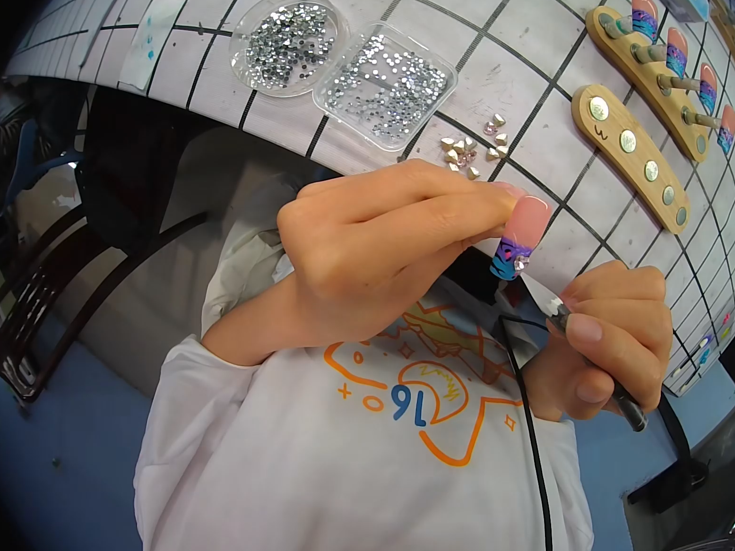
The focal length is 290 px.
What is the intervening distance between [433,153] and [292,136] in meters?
0.06

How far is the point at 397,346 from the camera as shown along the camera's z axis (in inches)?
9.71

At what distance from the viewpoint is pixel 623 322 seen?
0.06m

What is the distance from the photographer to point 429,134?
112mm

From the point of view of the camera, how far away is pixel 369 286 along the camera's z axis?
0.09 metres

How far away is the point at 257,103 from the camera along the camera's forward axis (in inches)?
4.34

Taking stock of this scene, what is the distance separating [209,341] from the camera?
24.5 cm

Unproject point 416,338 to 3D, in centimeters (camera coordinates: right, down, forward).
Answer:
(4.5, 5.8, 26.3)

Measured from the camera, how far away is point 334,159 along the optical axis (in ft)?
0.40

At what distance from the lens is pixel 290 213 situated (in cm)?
9.0

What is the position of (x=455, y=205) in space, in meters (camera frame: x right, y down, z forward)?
(0.026, -0.021, 0.082)

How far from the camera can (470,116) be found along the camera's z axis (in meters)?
0.10

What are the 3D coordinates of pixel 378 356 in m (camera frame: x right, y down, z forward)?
(0.008, 0.064, 0.226)
